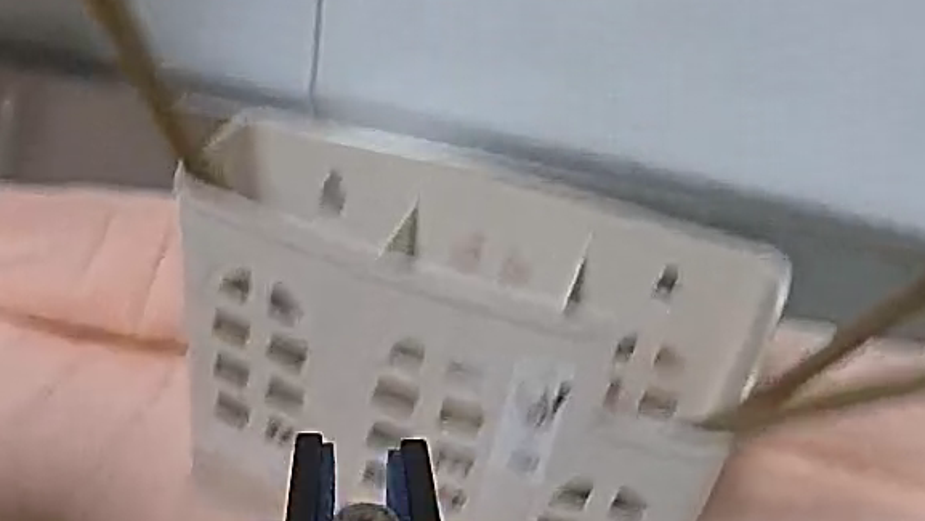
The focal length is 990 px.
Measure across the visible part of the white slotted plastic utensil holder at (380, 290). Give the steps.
Actual size: about 18.5 cm
Edge pixels: (185, 285), (729, 452)
Size in pixels = sqrt((729 - 185)^2 + (452 - 285)^2) = 569 px
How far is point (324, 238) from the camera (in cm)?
29.2
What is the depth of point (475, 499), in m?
0.319
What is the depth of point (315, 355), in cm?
31.6
